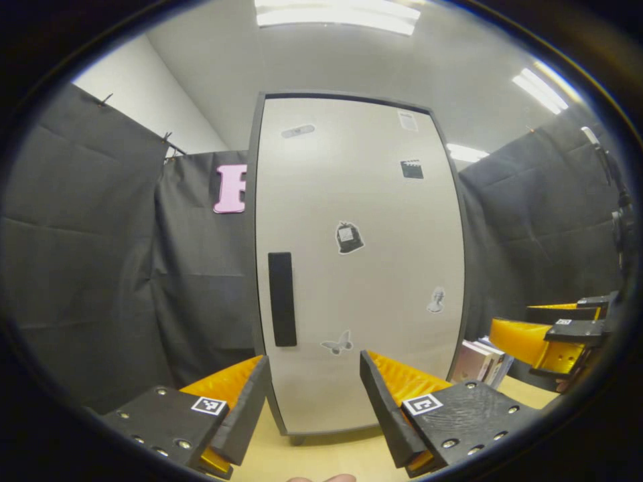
Tell me the distance between the spot at 144,221 and the spot at 192,256. Give it in inches. Digits only.
7.7
Quick check: how far is the spot at 161,247 from the spot at 183,296, in inches? Digits only.
6.7
How far does the camera sit from the spot at 192,256, in inches? Digits only.
20.1
Camera distance of the spot at 171,333, in inches? Digits only.
17.1
Give me the difference in range between the spot at 161,148 and the spot at 144,221, the first being farther. Give it in inches. Digits only.
2.9
